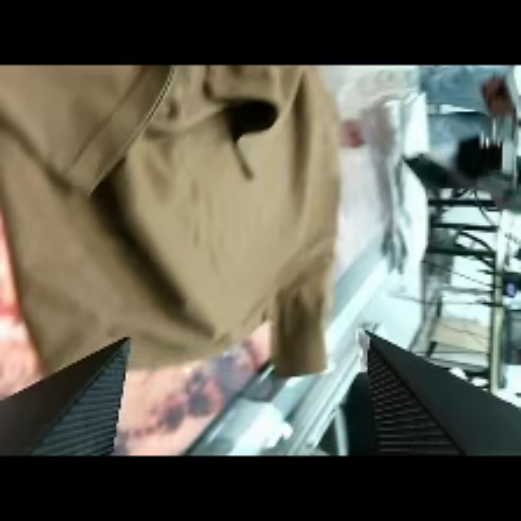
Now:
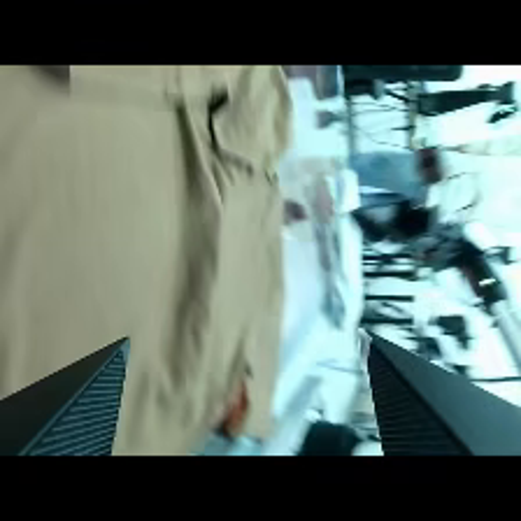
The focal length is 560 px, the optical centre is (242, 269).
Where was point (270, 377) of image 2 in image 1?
[308, 326]
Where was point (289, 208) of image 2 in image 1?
[344, 137]
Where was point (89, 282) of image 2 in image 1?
[74, 241]
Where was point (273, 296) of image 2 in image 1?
[317, 238]
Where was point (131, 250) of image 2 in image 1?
[131, 200]
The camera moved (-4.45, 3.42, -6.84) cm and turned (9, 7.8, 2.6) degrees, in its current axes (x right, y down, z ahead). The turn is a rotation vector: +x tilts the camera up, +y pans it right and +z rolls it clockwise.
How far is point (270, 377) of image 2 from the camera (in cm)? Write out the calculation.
In image 1: (308, 326)
Lens distortion: small
Without the rotation = (308, 326) rotated by (-9, -7.8, -2.6) degrees = (237, 415)
Shift in y = 415 - 377 = 38 px
Pixels from centre = 415 - 269 = 146 px
Depth = (focal length * move down - pixels from centre * move ahead) / shift = (560 * 3.42 - 146 * (-6.84)) / 38 = (1915.2 - (-998.64)) / 38 = 2913.84 / 38 = 76.7 cm
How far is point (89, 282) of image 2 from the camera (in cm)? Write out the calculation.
In image 1: (74, 241)
Lens distortion: small
Without the rotation = (74, 241) rotated by (-9, -7.8, -2.6) degrees = (-14, 340)
Shift in x = -14 - 89 = -103 px
Pixels from centre = -14 - 242 = -256 px
Depth = (focal length * move right - pixels from centre * move ahead) / shift = (560 * (-4.45) - (-256) * (-6.84)) / (-103) = (-2492 - 1751.04) / (-103) = -4243.04 / (-103) = 41.2 cm
